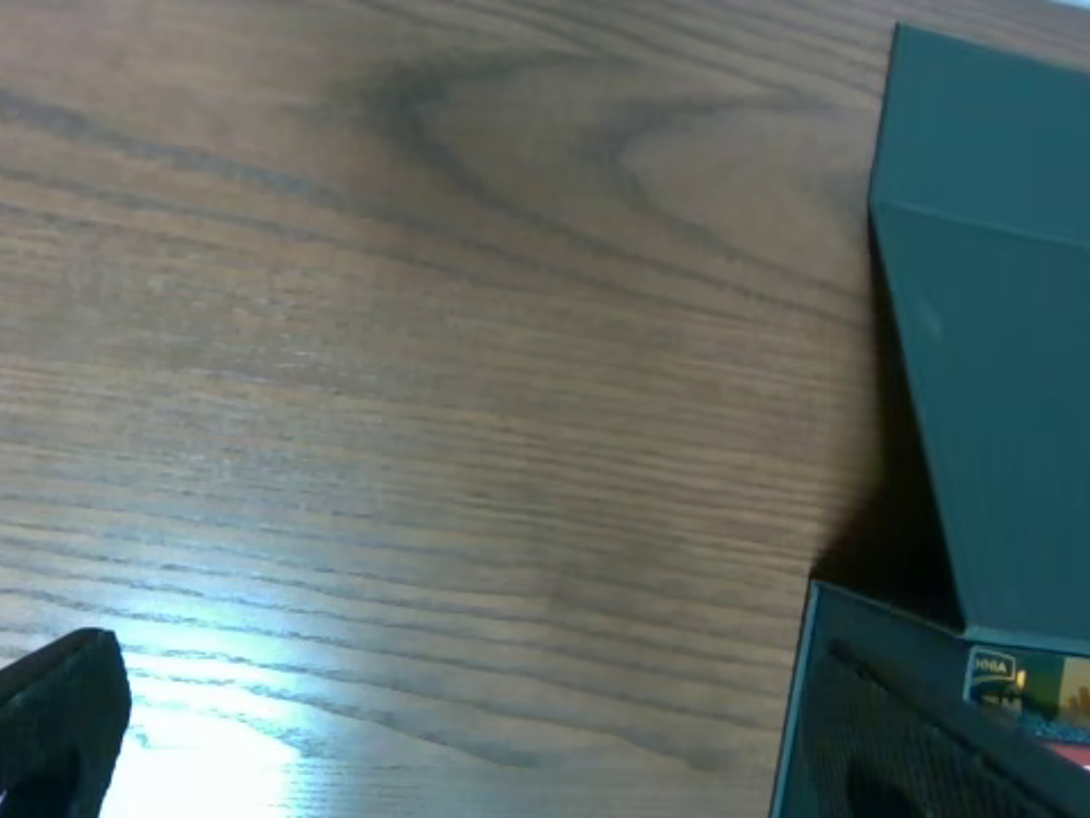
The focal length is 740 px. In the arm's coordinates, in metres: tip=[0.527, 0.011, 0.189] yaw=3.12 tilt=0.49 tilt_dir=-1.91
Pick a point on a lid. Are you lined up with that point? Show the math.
Lid: at (1027, 169)
Going straight down, the gripper lands at: (374, 501)
Error right in the picture ~ 0.288 m
Error up in the picture ~ 0.146 m
Picture right, in the arm's axes = (cos(yaw), sin(yaw)) = (cos(3.12), sin(3.12)) = (-1.000, 0.022)
Picture up, in the arm's axes = (-sin(yaw), cos(yaw)) = (-0.022, -1.000)
Move = error right * picture right + error up * picture up = 0.288 * (-1.000, 0.022) + 0.146 * (-0.022, -1.000) = (-0.291, -0.140) m
Goal = tip + move = (0.527, 0.011) + (-0.291, -0.140) = (0.236, -0.129) m
Length of the move = sqrt((-0.291)**2 + (-0.140)**2) = 0.323 m
Lined up (within 0.02 m)? 0.323 >= 0.02, so no
